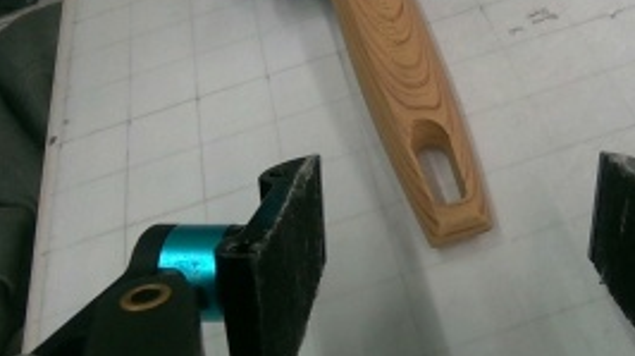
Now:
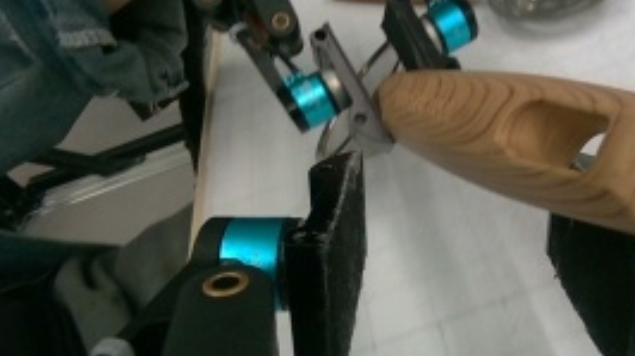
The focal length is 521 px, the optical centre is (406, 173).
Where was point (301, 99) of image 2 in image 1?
moved
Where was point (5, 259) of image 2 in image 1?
out of view
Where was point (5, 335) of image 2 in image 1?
out of view
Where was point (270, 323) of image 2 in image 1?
on the gripper
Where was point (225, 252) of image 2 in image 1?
on the gripper
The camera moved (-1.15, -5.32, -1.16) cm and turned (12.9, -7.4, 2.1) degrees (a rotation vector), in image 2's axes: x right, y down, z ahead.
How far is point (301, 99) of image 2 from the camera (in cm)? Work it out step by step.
In image 1: it moved, so can't triangulate
Depth by eye ≈ 15.4 cm
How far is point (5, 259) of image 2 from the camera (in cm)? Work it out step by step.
In image 1: out of view, so can't triangulate
Depth by eye ≈ 34.8 cm
